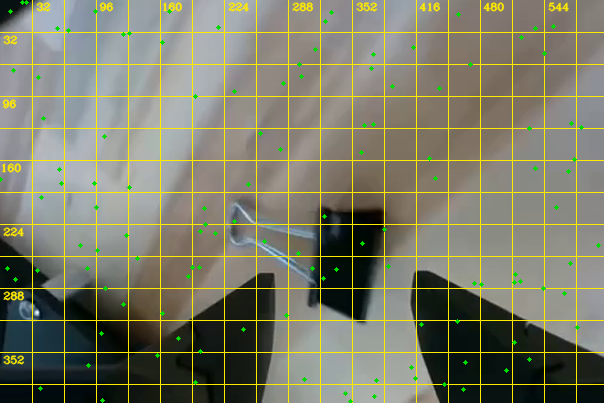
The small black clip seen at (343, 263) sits 0.021 metres from the gripper's fingertips.
